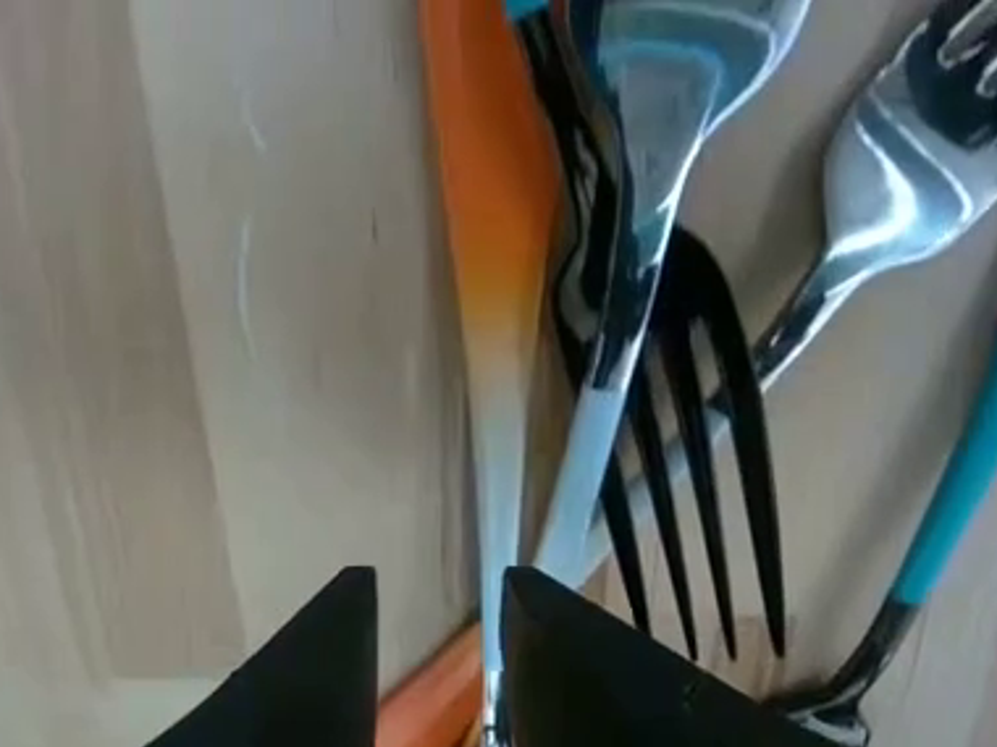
Which vertical edge of the picture, right or left, is furthest from the dark fork at (680, 310)?
left
Imagine looking back at the camera from the far side of the scene. Would the orange-handled fork at (489, 289) be on your right or left compared to the dark fork at (680, 310)?
right
